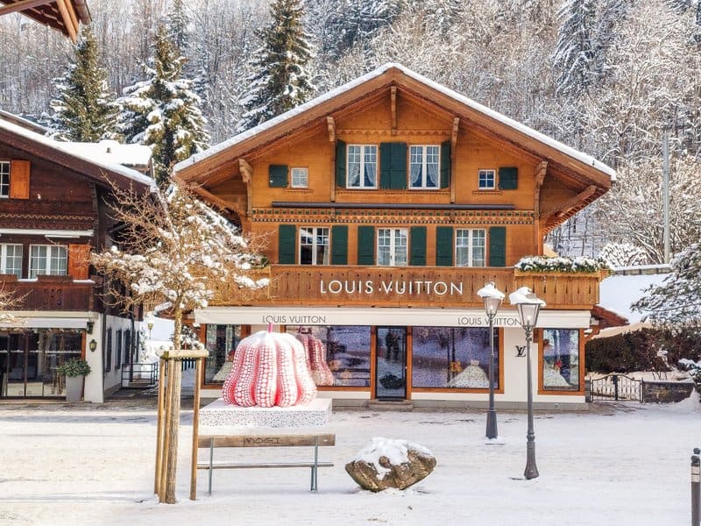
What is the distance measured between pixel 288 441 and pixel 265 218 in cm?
1652

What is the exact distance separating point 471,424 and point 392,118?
10.7 metres

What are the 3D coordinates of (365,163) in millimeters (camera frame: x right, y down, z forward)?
(496, -3216, 28953)

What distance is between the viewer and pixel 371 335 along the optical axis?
92.0 feet

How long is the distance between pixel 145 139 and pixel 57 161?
19.4 m

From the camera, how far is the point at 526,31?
7425 centimetres

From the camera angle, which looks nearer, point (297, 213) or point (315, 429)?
point (315, 429)

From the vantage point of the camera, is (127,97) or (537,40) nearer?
(127,97)

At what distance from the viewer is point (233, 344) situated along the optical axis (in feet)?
92.7

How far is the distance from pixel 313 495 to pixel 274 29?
140 feet

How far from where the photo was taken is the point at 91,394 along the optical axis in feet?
92.9

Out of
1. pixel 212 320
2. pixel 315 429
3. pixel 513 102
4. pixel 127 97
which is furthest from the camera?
pixel 513 102

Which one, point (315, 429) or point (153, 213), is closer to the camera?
point (315, 429)

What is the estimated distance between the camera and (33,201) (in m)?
28.9

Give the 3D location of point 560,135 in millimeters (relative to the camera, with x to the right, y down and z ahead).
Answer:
(15000, -9113, 64000)

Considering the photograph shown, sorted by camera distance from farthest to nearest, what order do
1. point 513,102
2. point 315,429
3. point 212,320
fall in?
point 513,102 → point 212,320 → point 315,429

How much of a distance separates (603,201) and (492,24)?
107ft

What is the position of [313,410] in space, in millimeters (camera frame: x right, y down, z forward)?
(-808, 3205, 19438)

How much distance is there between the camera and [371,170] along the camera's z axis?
28922 mm

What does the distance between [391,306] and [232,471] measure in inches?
520

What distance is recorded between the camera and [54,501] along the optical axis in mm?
11984

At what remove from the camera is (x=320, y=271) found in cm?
2720

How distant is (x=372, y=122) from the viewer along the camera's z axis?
28.9m
